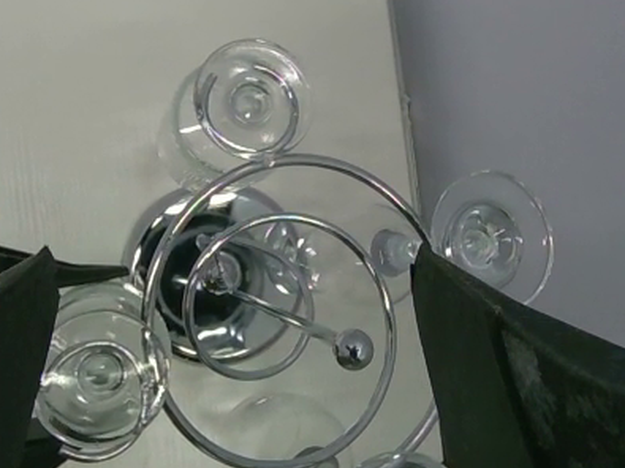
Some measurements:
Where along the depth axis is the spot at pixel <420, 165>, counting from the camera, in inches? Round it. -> around 23 inches
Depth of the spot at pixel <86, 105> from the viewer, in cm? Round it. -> around 48 centimetres
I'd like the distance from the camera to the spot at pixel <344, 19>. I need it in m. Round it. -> around 0.55 metres
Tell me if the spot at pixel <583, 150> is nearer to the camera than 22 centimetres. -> no
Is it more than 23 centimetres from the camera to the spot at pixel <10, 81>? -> yes
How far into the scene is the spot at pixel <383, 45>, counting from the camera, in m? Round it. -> around 0.56 metres
